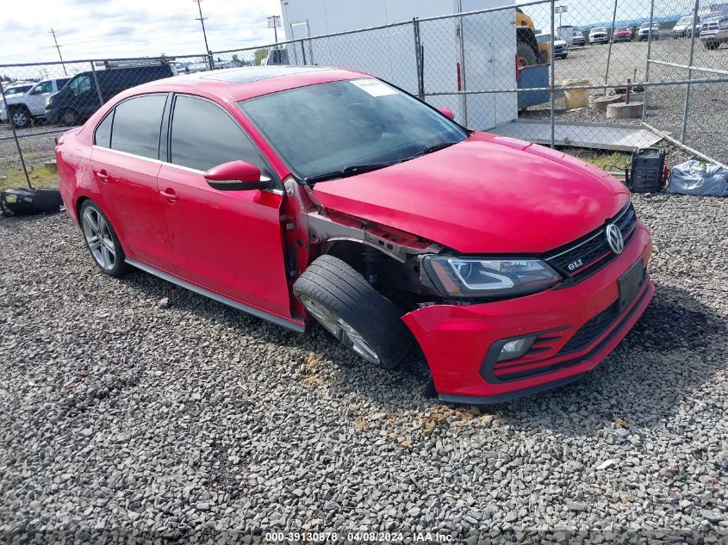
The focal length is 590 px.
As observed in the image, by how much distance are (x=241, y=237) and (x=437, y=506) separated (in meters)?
2.02

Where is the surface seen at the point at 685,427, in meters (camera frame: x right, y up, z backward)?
(1.50, -0.72, -2.73)

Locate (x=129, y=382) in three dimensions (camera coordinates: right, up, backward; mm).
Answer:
(-1494, -703, -3732)

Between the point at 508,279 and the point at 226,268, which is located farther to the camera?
the point at 226,268

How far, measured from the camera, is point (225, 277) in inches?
157

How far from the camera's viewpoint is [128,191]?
178 inches

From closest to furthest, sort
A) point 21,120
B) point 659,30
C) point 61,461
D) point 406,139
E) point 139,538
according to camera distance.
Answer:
point 139,538 < point 61,461 < point 406,139 < point 659,30 < point 21,120

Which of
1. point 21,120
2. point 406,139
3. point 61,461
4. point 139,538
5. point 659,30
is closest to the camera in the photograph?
point 139,538

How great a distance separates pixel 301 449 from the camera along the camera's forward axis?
2.94 m

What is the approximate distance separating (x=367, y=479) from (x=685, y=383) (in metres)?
1.73

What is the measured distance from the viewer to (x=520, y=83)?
12977 millimetres

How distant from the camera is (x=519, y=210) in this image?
2.95 meters

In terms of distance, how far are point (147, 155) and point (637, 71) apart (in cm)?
1720

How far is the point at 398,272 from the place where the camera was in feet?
11.3

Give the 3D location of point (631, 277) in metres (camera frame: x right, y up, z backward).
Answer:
(1.45, -0.03, -3.16)

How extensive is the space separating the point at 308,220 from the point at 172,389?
4.43 feet

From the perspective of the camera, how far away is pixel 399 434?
2.97 metres

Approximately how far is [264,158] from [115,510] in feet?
6.73

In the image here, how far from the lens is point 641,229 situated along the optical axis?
11.6ft

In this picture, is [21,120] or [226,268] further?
[21,120]

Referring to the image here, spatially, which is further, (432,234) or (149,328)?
(149,328)

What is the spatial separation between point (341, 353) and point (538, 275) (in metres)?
1.47

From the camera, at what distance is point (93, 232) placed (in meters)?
5.49
